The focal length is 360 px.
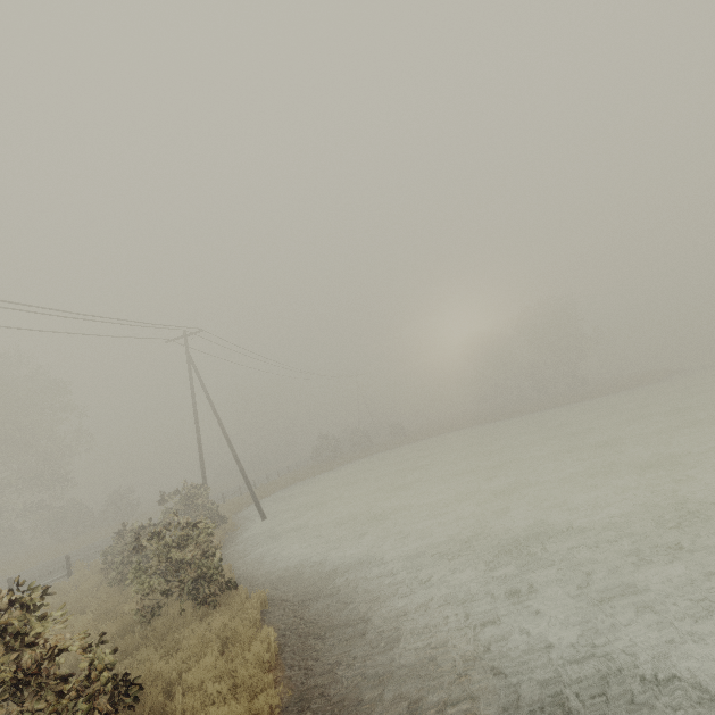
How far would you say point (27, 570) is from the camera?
2236cm

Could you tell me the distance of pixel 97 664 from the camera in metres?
5.03

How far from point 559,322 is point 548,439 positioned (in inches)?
1283

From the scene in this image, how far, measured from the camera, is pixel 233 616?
26.8ft

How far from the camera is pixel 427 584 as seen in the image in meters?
8.31

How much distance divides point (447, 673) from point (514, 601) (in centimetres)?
218

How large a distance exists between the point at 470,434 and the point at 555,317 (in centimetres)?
2609

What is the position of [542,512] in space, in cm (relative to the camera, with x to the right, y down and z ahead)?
(584, 490, 1138)

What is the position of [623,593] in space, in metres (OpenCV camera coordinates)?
(4.67, 4.17, 6.33)

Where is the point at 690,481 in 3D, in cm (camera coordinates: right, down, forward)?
(1011, 380, 1096)

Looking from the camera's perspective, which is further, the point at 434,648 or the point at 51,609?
the point at 51,609

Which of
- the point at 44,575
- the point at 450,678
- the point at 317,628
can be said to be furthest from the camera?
the point at 44,575

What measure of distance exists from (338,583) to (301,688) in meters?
3.77

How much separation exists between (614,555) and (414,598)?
4.37 meters

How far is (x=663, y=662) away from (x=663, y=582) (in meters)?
2.17

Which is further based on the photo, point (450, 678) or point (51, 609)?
point (51, 609)

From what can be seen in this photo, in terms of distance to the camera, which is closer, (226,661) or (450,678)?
(450,678)

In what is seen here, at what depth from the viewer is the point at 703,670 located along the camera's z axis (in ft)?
14.7

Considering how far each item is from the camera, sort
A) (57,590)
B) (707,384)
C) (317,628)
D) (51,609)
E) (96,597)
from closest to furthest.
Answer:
(317,628) < (51,609) < (96,597) < (57,590) < (707,384)

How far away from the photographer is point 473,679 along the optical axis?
5188mm

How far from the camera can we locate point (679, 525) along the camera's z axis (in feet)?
27.3

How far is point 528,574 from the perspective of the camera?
7.74 m

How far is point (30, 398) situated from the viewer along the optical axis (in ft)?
109
